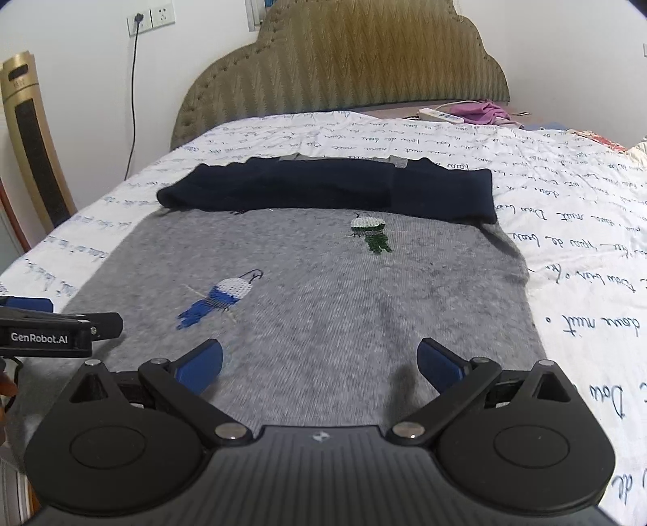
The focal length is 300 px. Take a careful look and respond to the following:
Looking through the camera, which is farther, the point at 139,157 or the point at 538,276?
the point at 139,157

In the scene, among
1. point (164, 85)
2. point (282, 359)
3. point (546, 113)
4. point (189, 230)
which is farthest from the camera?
point (546, 113)

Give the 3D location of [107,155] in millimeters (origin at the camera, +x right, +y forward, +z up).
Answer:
(-768, 828, 409)

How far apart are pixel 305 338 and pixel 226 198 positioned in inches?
9.80

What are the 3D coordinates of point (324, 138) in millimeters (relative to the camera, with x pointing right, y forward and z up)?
(6, 599, 278)

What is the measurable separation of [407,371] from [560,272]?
0.191 meters

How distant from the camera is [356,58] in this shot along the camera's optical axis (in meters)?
1.061

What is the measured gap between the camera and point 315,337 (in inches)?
7.36

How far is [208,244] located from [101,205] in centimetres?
33.9

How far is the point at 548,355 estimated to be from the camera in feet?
0.509

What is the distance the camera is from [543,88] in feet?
4.523

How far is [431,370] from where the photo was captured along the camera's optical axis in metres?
0.114

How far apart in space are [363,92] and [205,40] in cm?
71.5

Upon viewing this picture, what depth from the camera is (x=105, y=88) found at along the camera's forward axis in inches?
27.58

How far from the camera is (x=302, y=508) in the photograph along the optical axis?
0.037 meters

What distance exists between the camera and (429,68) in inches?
49.14

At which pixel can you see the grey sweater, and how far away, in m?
(316, 291), 0.223 m

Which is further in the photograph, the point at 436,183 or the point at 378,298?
the point at 436,183
